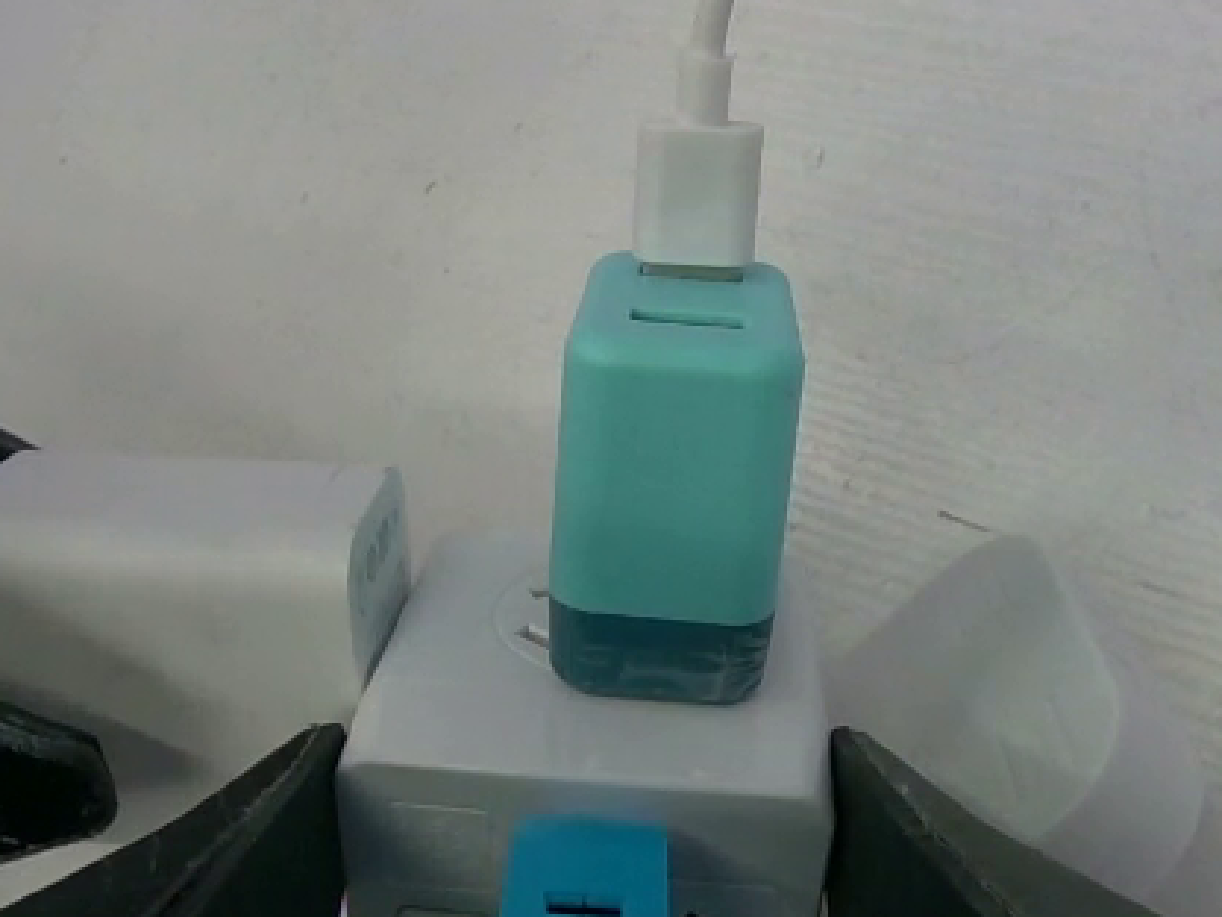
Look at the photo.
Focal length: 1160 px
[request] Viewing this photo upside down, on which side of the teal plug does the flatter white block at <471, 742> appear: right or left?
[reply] Right.
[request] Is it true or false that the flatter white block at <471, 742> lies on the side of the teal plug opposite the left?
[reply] False.
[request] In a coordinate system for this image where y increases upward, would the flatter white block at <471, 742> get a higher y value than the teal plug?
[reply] No.
